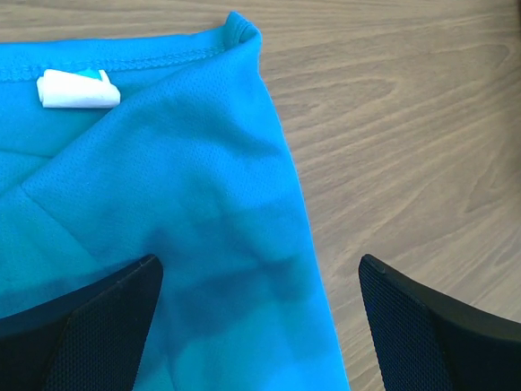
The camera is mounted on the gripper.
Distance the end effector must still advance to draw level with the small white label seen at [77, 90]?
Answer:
3.7 cm.
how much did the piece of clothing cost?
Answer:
i can't tell its price from the photo.
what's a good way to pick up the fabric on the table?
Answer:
pinch a raised fold or edge gently
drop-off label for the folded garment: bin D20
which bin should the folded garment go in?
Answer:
it should go in bin D20.
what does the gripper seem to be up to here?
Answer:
it looks like it's about to grasp or fold a blue garment on a wooden surface.
